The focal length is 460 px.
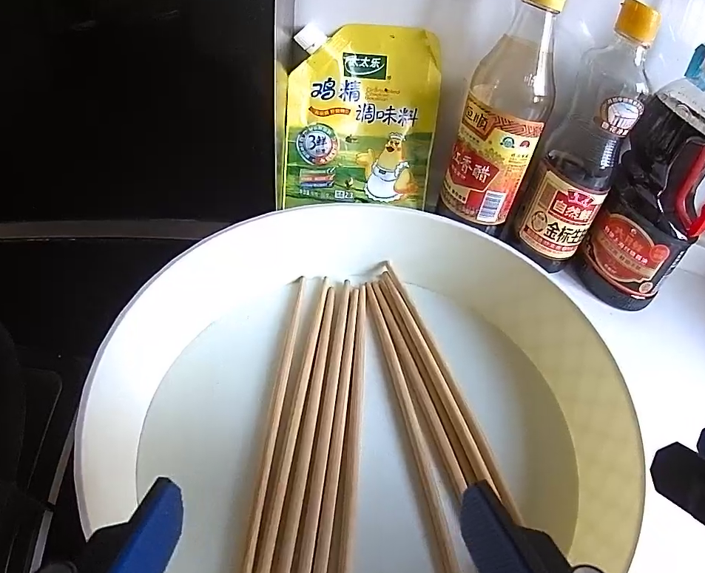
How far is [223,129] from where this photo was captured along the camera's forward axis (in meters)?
0.312

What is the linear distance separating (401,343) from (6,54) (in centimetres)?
37.8

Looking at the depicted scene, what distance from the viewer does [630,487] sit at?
0.188m

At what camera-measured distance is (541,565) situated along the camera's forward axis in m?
0.068

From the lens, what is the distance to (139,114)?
11.73 inches

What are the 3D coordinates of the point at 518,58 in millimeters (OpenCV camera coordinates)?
(119, -168, 282)

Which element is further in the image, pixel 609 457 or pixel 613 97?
pixel 613 97

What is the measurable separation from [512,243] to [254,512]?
32.4cm

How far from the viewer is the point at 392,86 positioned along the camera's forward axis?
0.352 meters

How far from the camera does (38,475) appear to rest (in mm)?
212

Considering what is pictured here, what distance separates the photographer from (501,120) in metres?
0.303

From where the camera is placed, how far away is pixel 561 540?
210 mm

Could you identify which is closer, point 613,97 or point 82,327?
point 613,97

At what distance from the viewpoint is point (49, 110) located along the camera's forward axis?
28.7 centimetres

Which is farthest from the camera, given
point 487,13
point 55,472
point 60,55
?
point 487,13

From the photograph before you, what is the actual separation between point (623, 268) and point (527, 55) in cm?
20.0

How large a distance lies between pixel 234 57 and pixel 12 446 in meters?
0.275

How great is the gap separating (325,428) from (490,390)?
0.110 metres

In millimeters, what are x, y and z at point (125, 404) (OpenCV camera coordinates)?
(-120, 59, 211)

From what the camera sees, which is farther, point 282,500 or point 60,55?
point 60,55

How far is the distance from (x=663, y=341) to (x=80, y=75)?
54.8 centimetres

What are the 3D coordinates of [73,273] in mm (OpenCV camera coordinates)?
(-234, -20, 333)

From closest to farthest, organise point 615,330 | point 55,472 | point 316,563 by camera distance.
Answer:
point 316,563 < point 55,472 < point 615,330
